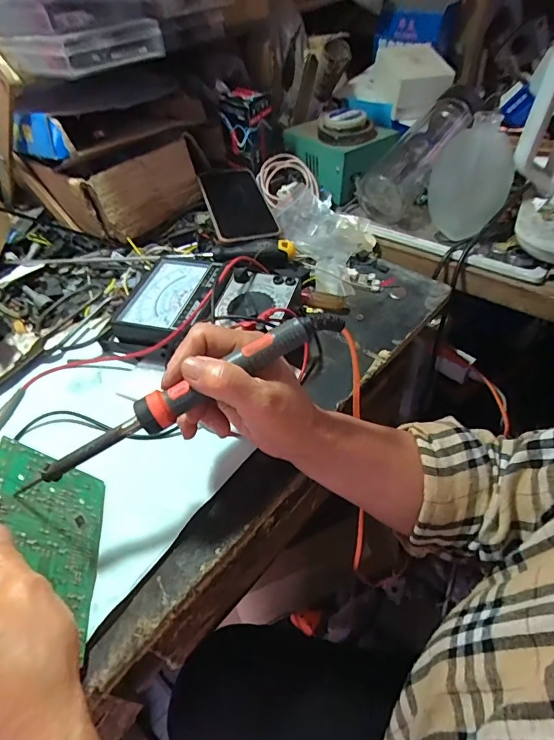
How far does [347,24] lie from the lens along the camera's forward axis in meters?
0.871

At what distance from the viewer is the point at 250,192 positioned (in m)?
0.631

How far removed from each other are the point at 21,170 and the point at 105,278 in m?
0.184

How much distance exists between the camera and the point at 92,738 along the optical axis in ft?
0.632

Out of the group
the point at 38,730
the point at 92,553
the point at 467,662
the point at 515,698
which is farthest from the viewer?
the point at 92,553

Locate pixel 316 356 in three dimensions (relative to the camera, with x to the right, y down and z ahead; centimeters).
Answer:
(4.0, -1.4, 44.2)

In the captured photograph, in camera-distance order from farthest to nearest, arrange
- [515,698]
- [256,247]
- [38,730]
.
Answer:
1. [256,247]
2. [515,698]
3. [38,730]

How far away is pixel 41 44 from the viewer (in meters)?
0.397

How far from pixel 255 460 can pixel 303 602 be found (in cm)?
40.1

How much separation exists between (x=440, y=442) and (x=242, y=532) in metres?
0.174

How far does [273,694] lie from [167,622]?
207mm

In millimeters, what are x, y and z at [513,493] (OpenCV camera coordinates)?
(180, 94, 335)

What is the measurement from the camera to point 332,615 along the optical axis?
32.32 inches

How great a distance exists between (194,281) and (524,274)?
36.5cm

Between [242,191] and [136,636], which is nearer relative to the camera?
[136,636]

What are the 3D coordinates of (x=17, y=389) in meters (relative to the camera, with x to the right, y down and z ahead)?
(-0.251, 0.019, 0.426)

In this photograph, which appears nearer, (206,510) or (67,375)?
(206,510)

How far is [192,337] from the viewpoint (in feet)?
0.964

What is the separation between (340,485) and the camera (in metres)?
0.348

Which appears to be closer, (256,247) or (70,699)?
(70,699)

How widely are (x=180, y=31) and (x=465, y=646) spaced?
23.36 inches

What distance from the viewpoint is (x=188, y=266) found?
476 mm

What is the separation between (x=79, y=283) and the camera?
0.558m
